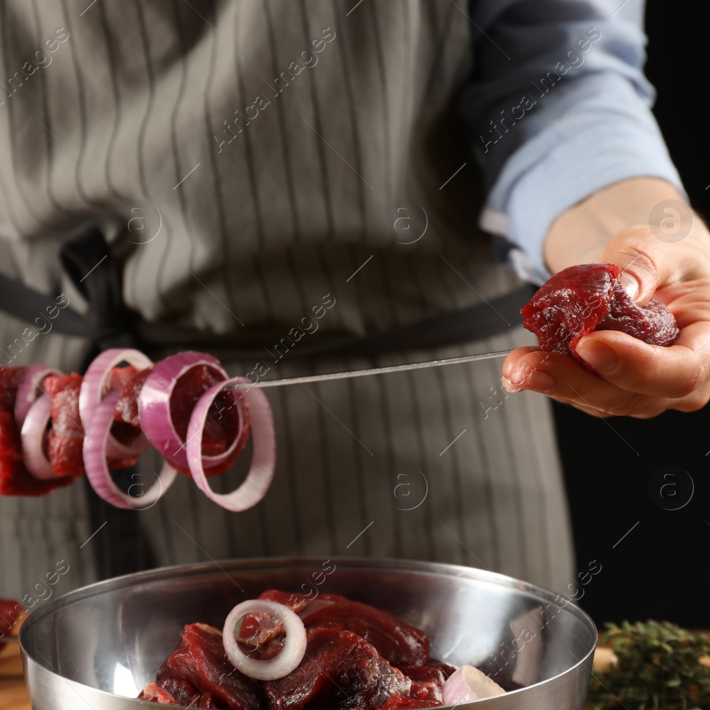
open gripper how much for the piece of meat in hand located at (593, 310) (cm)? Digits only.
=> 3.9
Along whichever side is longest, how long is the piece of meat in hand located at (593, 310) (cm)? Digits only.
=> 5.7
